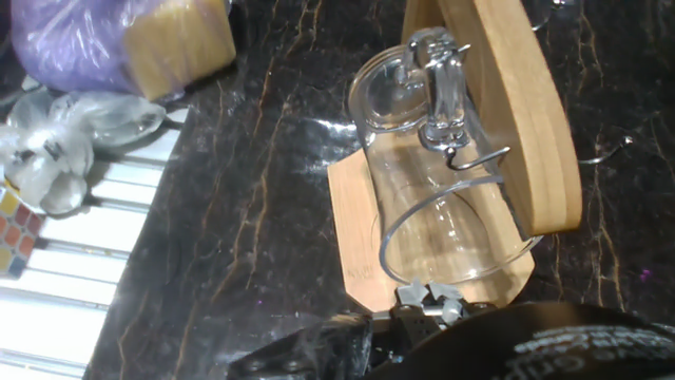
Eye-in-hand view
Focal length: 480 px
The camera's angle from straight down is 29 degrees.
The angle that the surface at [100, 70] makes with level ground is 62 degrees.
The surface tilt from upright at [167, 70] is 4 degrees.
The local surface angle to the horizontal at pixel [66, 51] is 41 degrees.
